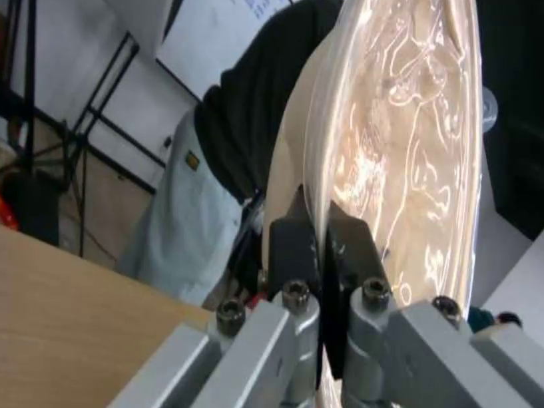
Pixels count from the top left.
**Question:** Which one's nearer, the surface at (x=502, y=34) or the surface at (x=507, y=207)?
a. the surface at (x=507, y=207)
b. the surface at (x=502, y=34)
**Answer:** b

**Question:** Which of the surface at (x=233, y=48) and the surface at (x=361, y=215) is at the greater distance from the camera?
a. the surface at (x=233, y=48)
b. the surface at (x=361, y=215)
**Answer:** a

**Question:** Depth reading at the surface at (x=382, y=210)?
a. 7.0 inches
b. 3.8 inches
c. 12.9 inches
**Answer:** a

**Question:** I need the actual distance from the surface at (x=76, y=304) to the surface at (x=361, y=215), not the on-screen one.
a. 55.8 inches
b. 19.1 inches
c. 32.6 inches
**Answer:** b

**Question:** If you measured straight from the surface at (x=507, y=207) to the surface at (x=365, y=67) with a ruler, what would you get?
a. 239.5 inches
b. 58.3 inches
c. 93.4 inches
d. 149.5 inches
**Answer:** a

